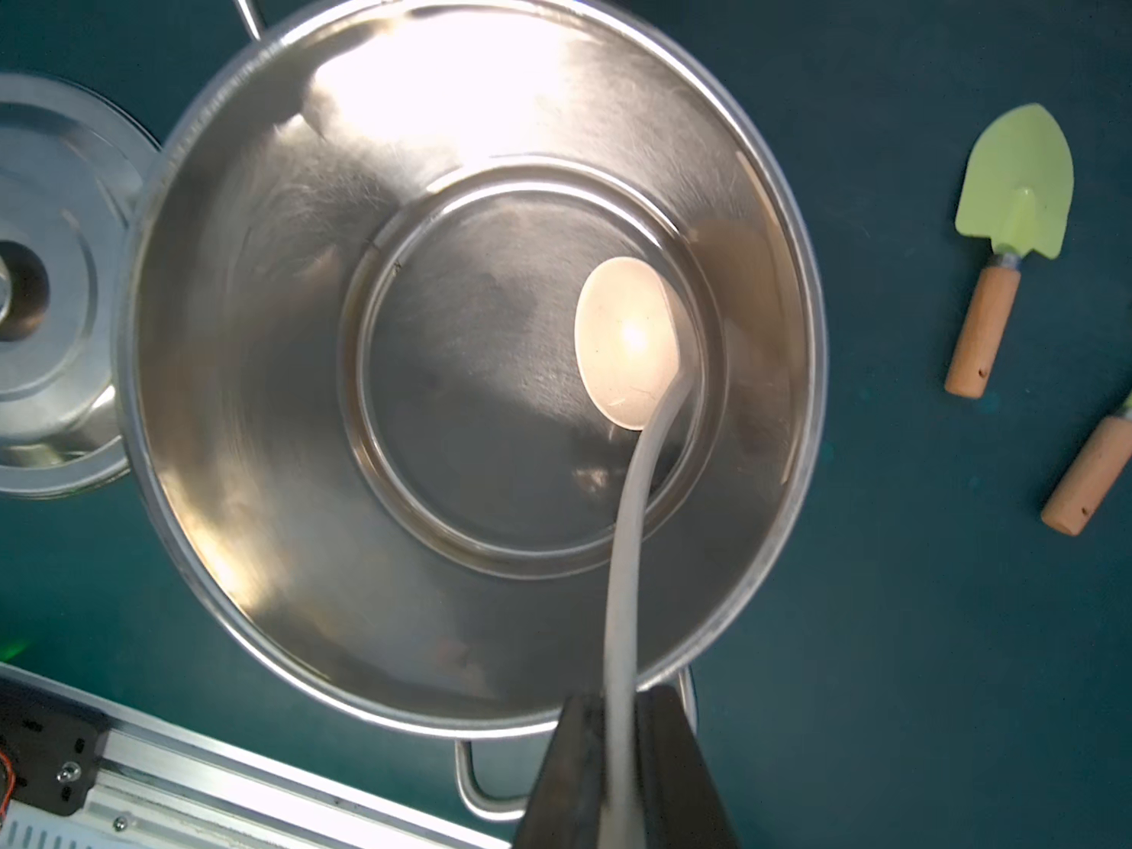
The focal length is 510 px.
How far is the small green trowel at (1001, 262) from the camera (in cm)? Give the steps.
Actual span: about 19.2 cm
Edge pixels: (971, 397), (1037, 104)
Apparent span = sqrt((1037 - 971)^2 + (397 - 104)^2) = 300 px
Distance = focal length * actual span / apparent span = 510 * 19.2 / 300 = 32.6 cm
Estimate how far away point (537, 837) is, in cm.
6.2
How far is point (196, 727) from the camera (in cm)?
36.9
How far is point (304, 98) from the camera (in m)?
0.21
